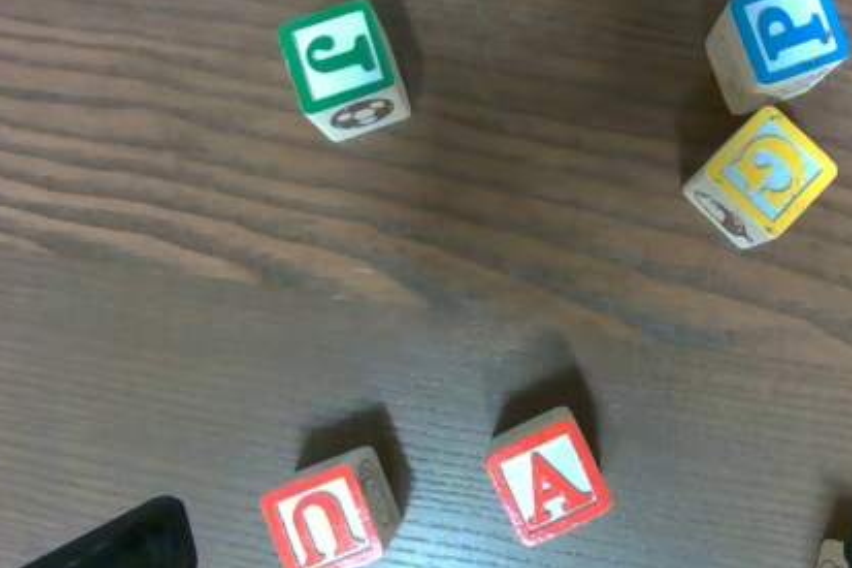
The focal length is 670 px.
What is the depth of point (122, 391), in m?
0.232
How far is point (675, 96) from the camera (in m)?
0.232
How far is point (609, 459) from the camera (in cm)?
22.8
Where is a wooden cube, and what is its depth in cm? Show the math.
Position in the image: (333, 513)
Edge pixels: (275, 541), (390, 495)
Span in the image = √((390 - 275)² + (541 - 495)²) = 124 px
Physical span ≈ 3.7 cm
Distance = focal length × physical span / span in the image = 670 × 3.7 / 124 = 20.0 cm
